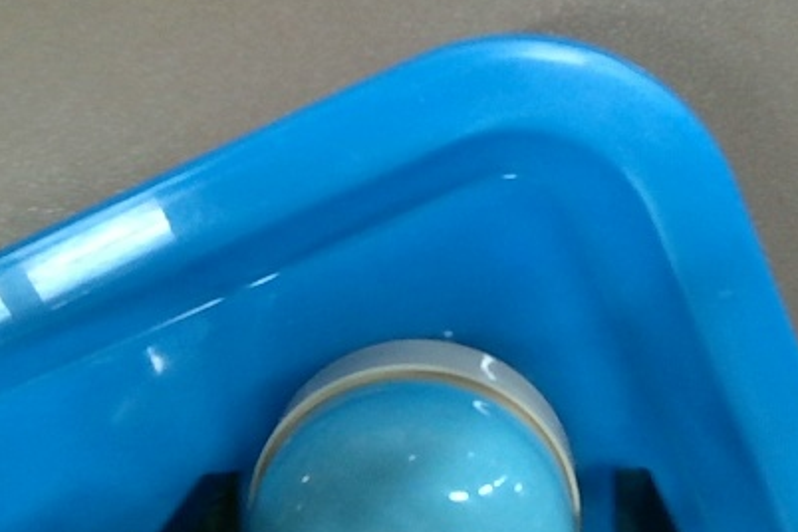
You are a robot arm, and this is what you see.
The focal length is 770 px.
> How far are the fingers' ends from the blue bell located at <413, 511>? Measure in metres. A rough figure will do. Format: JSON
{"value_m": 0.05}
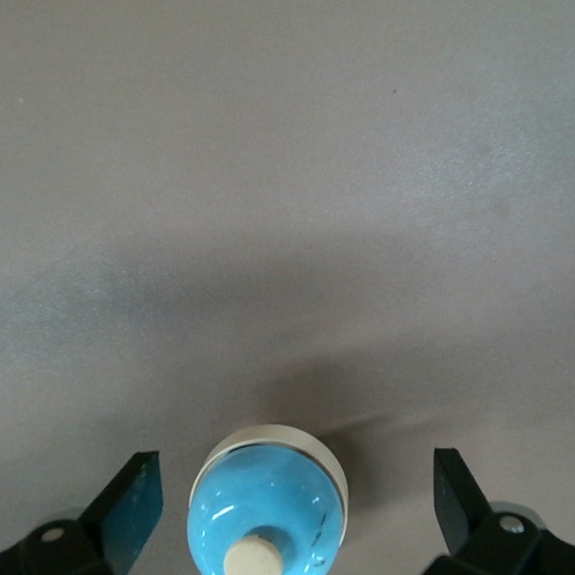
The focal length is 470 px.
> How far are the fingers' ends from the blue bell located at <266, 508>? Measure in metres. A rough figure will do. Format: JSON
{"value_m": 0.02}
